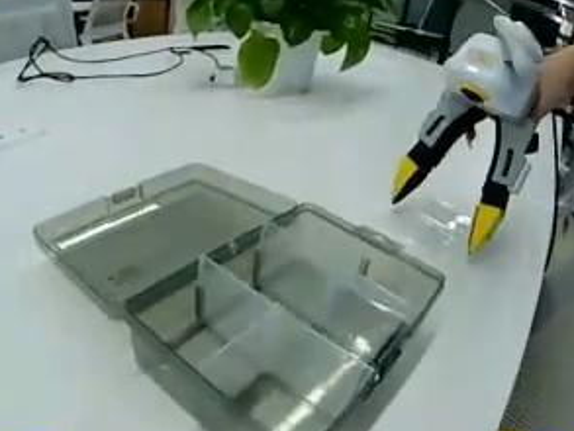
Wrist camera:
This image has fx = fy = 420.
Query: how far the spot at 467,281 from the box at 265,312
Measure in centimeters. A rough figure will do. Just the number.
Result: 21
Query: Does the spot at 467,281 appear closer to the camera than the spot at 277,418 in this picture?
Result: nope
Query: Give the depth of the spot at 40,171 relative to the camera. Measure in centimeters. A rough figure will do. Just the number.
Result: 38
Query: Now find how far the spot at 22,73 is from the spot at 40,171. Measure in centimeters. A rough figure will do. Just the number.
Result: 45
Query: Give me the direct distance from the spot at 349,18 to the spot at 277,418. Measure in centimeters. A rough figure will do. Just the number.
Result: 62
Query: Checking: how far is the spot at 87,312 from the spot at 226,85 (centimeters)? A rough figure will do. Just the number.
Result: 58
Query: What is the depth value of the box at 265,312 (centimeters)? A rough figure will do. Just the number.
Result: 21
